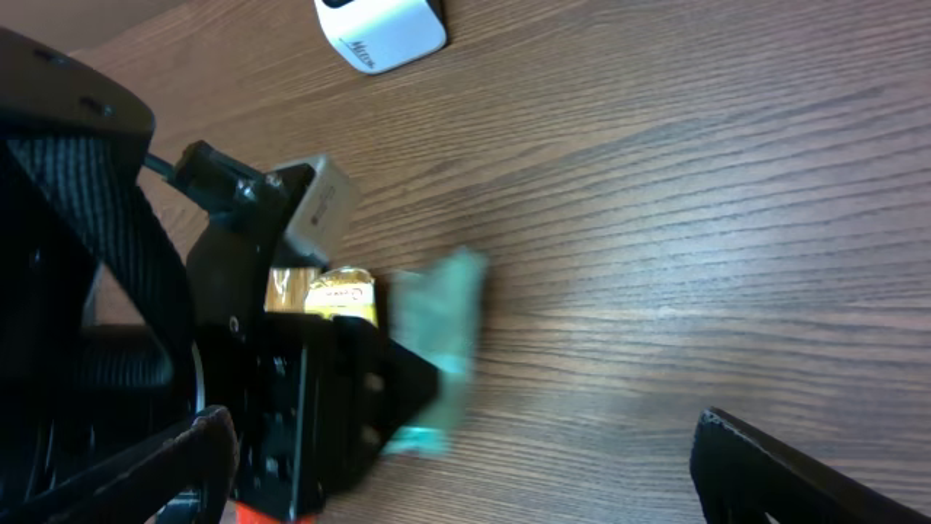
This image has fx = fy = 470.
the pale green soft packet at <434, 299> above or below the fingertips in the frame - above
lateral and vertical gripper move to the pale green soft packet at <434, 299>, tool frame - left: 2.2 centimetres; down: 10.7 centimetres
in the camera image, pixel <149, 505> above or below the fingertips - below
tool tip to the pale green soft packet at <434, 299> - 27.0 centimetres
